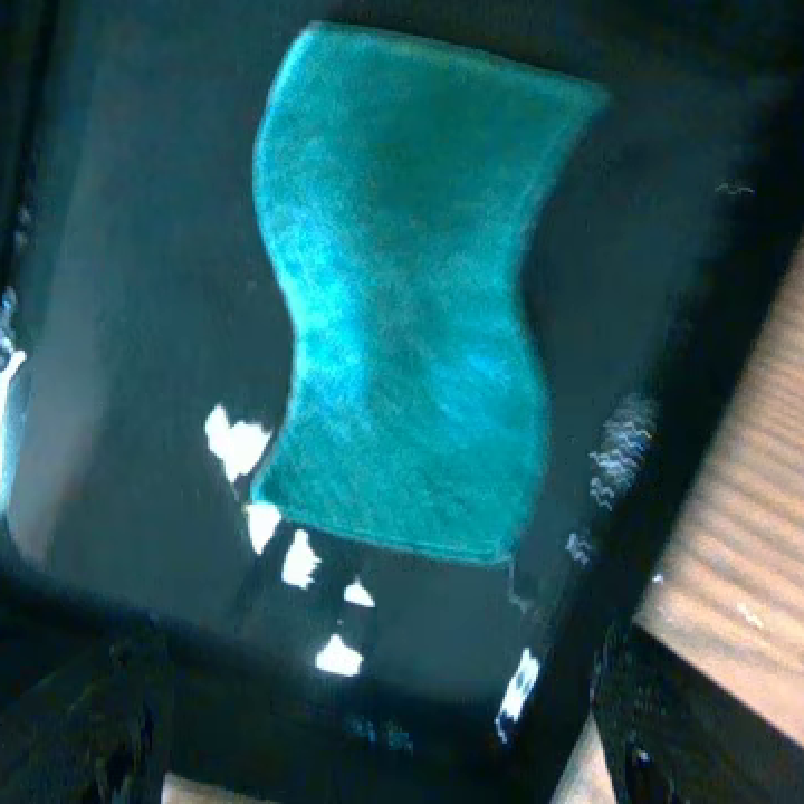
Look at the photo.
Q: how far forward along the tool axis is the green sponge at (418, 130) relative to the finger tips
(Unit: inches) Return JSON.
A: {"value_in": 4.8}
